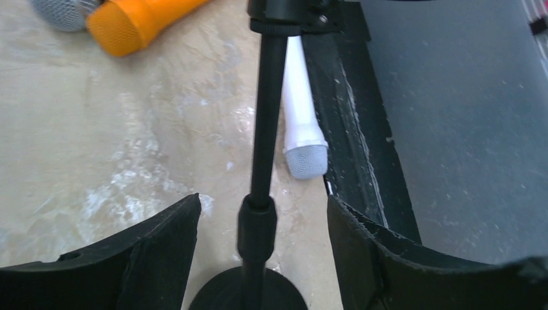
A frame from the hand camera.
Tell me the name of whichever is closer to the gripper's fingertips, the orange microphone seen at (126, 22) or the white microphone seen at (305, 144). white microphone
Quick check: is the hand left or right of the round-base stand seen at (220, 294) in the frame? right
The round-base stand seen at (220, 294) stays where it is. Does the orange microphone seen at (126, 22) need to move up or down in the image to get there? down
